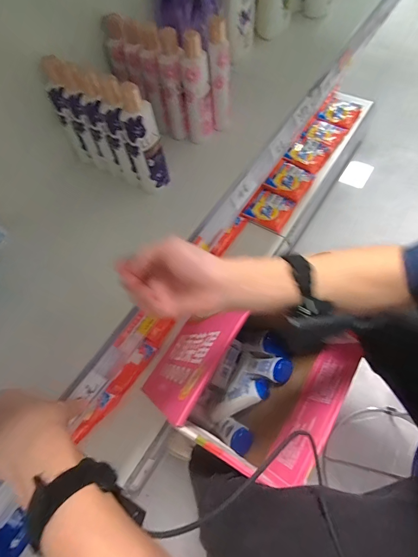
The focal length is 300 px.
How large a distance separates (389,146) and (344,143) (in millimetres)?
298

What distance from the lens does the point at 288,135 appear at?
634 millimetres

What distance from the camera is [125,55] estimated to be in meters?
0.537

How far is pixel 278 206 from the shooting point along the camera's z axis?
3.937 ft

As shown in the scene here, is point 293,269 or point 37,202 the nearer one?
point 293,269

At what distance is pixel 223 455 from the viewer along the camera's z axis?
0.446 m

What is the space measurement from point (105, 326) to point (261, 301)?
36.5cm

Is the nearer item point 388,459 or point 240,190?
point 240,190

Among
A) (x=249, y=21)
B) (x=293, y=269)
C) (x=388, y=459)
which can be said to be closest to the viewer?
(x=293, y=269)

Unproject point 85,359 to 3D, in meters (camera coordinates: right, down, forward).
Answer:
(-0.222, 0.146, 0.546)

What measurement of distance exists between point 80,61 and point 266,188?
0.739 m

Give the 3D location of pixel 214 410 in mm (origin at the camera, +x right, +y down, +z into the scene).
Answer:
(13, 329, 754)

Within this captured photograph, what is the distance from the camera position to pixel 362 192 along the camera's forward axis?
1493 mm

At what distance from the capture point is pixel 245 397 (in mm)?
717

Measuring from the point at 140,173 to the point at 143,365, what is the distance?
574mm

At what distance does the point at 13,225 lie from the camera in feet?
1.751

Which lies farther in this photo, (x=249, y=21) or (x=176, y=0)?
(x=249, y=21)

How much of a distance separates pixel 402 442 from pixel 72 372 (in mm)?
952

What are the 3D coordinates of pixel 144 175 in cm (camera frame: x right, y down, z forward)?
(-11.0, -17.7, 52.0)

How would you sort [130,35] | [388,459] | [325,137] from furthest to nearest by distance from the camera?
[325,137] → [388,459] → [130,35]

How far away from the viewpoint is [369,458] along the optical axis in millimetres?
915

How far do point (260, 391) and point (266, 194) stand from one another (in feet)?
2.587

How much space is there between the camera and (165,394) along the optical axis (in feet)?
1.909
